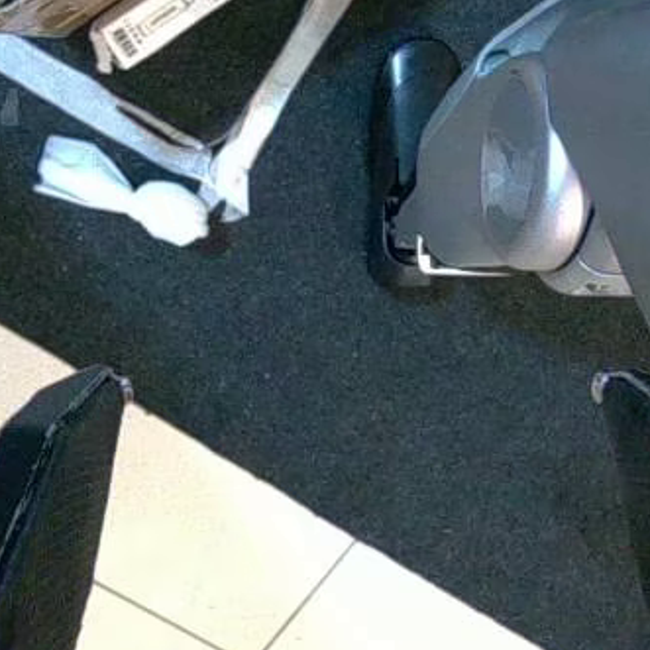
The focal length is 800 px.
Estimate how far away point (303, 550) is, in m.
0.735
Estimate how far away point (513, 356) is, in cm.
67.5
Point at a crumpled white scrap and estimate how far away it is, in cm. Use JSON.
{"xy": [130, 195], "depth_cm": 61.5}
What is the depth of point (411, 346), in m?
0.671
